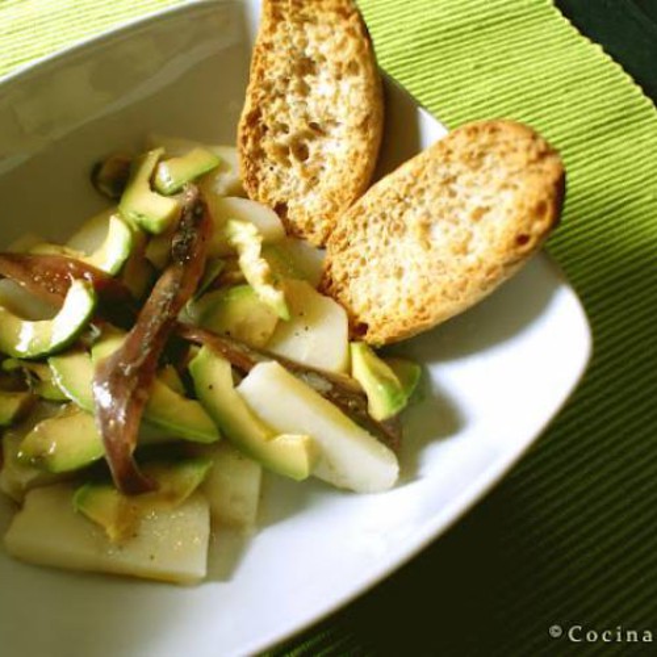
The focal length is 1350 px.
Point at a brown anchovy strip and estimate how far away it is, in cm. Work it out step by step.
Position in the image: (146, 347)
Edges: (112, 476), (199, 195)
Span in pixels = √((199 - 112)² + (476 - 195)²) = 294 px
Physical span ≈ 8.4 cm
Depth = focal length · physical span / span in pixels = 1350 · 8.4 / 294 = 38.6 cm
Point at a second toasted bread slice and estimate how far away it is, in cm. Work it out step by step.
Position in the image: (443, 229)
Edges: (346, 308), (551, 147)
Span in pixels = √((551 - 346)² + (308 - 147)²) = 261 px
Physical span ≈ 7.8 cm
Depth = focal length · physical span / span in pixels = 1350 · 7.8 / 261 = 40.3 cm
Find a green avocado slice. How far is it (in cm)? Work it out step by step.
Position in the image: (135, 507)
Edges: (87, 517), (210, 467)
Span in pixels = √((210 - 87)² + (517 - 467)²) = 133 px
Physical span ≈ 3.8 cm
Depth = focal length · physical span / span in pixels = 1350 · 3.8 / 133 = 38.6 cm
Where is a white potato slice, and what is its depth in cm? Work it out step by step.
Position in the image: (323, 427)
Edges: (249, 373), (390, 486)
Span in pixels = √((390 - 249)² + (486 - 373)²) = 181 px
Physical span ≈ 5.2 cm
Depth = focal length · physical span / span in pixels = 1350 · 5.2 / 181 = 38.8 cm
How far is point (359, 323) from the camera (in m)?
0.42
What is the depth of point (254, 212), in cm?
43.8
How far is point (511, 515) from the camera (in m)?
0.45
